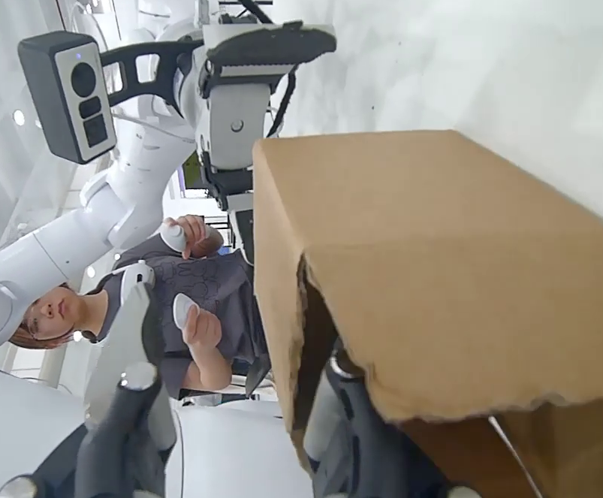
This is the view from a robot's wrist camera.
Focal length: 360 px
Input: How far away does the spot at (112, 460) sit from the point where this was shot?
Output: I'd estimate 0.06 m.
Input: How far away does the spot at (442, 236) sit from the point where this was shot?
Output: I'd estimate 0.08 m.
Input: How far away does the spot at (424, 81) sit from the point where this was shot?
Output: I'd estimate 0.16 m.
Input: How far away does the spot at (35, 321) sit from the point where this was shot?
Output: I'd estimate 0.72 m.
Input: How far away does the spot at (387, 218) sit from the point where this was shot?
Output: I'd estimate 0.08 m.
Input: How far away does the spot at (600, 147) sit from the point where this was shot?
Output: I'd estimate 0.09 m.
